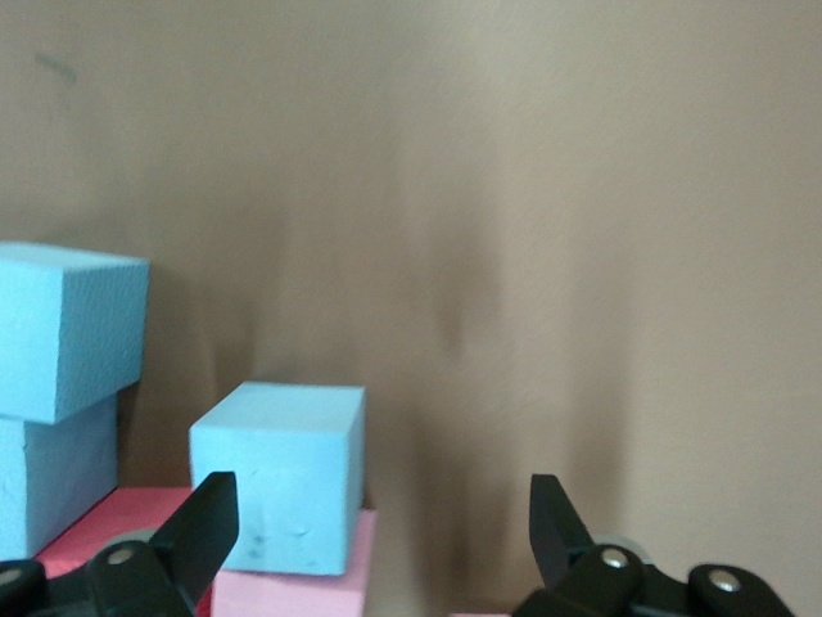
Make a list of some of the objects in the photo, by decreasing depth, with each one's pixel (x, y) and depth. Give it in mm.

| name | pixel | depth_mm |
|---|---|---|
| pink foam block | [125, 510] | 238 |
| light blue foam cube | [50, 476] | 207 |
| pink foam block | [236, 594] | 192 |
| light blue foam cube | [72, 321] | 189 |
| light blue foam cube | [294, 453] | 182 |

